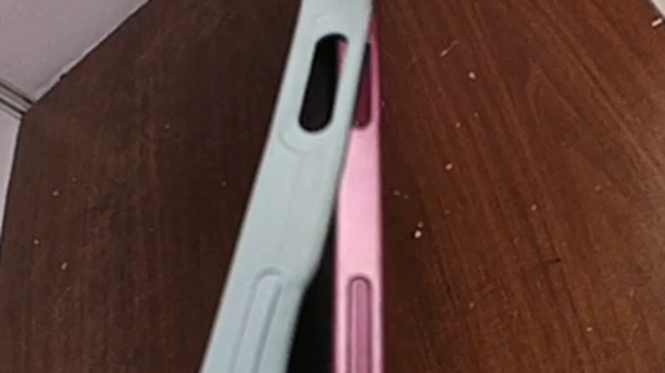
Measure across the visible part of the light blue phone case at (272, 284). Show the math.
Physical span ~ 1.0 cm
Edge pixels: (229, 272), (304, 293)
Apparent span = sqrt((304 - 229)**2 + (293 - 272)**2) = 78 px
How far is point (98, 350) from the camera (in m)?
0.476
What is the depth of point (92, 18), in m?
0.760
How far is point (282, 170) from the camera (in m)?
0.083
